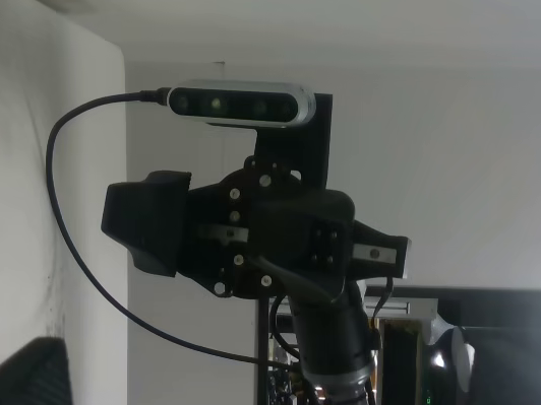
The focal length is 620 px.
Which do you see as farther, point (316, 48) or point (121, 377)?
point (121, 377)

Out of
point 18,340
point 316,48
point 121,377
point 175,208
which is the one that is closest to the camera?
point 175,208

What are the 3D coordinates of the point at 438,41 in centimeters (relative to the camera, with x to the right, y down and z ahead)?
(17.4, -16.8, 65.2)

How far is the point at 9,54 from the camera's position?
455 millimetres

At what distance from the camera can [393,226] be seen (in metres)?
0.855

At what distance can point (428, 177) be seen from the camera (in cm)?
85.0

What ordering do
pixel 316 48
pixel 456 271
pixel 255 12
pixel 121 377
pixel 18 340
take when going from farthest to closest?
pixel 456 271
pixel 121 377
pixel 316 48
pixel 255 12
pixel 18 340

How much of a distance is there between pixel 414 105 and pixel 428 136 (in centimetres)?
4.7

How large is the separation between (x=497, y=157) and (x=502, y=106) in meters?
0.069

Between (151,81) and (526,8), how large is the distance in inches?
18.02

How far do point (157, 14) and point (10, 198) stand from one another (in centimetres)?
21.5

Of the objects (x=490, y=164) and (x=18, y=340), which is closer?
(x=18, y=340)

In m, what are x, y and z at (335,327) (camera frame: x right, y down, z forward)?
(0.038, 0.075, 0.371)

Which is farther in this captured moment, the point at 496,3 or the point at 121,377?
the point at 121,377

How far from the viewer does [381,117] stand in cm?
83.6

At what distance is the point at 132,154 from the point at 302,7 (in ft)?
1.212

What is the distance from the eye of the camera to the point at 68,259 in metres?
0.580

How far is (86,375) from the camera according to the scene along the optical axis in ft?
2.071

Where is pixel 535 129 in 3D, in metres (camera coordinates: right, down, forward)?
(0.355, -0.098, 0.851)

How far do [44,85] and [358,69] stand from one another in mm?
433

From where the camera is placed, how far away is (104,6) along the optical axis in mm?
533

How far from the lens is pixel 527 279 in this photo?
0.874 metres

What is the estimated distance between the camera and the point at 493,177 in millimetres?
856
